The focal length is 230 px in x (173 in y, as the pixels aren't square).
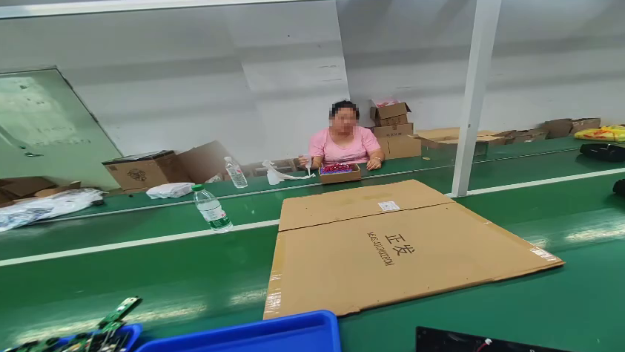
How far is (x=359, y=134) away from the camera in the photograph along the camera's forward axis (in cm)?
161.6

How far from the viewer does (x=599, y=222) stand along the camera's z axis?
532 millimetres

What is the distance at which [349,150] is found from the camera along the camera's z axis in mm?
1588

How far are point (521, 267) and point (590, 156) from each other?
52.60 inches

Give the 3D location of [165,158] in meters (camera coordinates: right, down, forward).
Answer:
(-1.868, -0.274, 3.444)

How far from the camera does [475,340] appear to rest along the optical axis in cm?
25.1

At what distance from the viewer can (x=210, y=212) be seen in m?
1.403

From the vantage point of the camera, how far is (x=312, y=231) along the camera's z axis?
0.718 metres

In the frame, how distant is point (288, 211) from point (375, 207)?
0.331 metres

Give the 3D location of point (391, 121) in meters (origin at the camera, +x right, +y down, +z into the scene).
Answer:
(1.013, -0.912, 2.964)

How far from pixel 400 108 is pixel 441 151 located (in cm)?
181.3

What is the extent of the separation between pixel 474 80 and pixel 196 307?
1051mm

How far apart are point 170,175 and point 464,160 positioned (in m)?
3.775

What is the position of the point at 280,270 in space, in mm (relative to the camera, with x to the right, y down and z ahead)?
(-77, 304, 557)

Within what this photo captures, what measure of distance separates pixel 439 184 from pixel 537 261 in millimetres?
580

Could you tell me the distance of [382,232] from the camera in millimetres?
630

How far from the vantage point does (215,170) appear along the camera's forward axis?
346.8 centimetres

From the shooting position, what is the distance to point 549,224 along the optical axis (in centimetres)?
56.5
